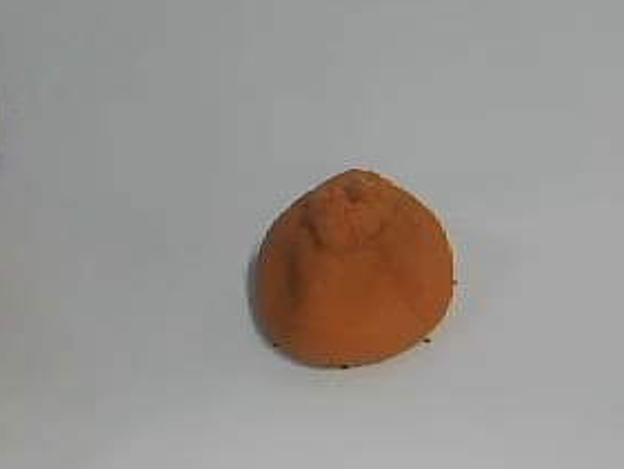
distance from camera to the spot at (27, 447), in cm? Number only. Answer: 44.5
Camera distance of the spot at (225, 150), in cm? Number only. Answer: 58.3
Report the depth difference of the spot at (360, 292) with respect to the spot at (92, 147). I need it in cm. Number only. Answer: -14.1
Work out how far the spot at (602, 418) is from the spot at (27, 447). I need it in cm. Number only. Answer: 22.6
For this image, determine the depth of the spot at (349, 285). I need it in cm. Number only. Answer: 45.0
